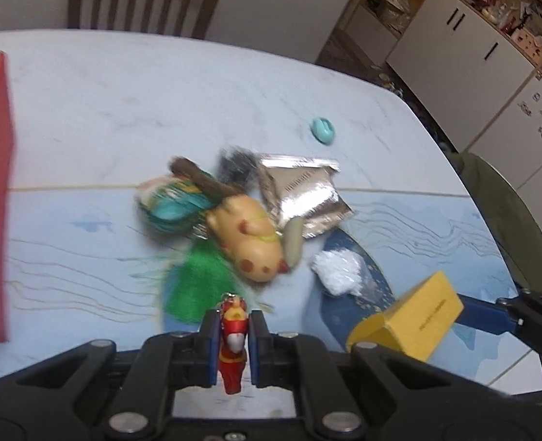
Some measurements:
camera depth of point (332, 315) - 327mm
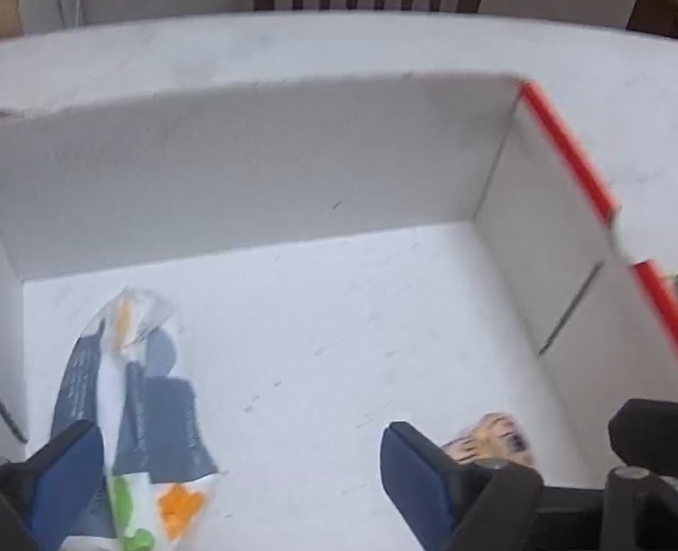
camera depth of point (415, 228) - 381mm
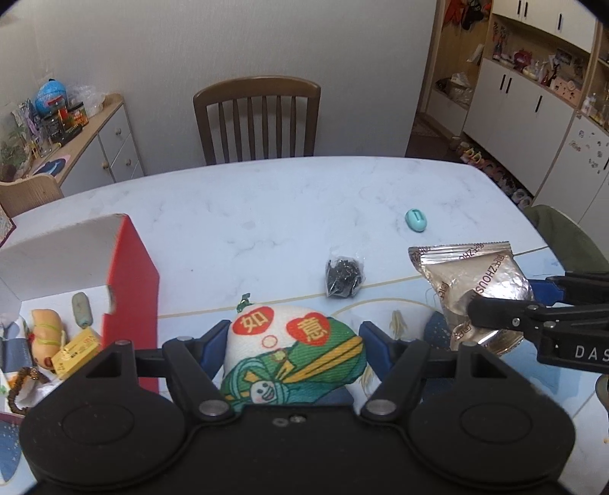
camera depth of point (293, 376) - 113mm
